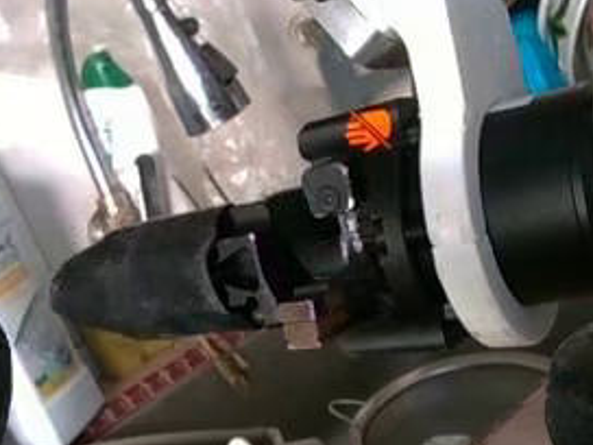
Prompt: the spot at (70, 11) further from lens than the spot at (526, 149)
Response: yes

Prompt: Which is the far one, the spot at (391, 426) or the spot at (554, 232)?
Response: spot at (391, 426)

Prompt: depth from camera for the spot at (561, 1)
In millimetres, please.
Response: 748

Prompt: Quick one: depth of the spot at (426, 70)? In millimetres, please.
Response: 197

